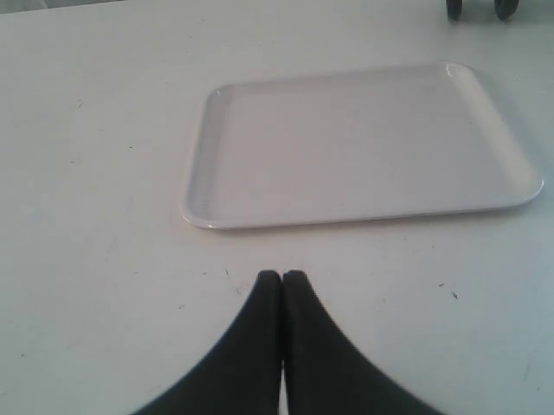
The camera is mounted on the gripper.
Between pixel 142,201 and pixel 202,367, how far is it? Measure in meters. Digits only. 0.277
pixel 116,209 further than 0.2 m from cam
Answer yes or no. yes
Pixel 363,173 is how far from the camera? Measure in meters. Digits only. 0.329
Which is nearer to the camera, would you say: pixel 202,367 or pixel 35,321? pixel 202,367
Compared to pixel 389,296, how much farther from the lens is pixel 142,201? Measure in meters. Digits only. 0.083
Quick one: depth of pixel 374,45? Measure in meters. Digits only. 0.486
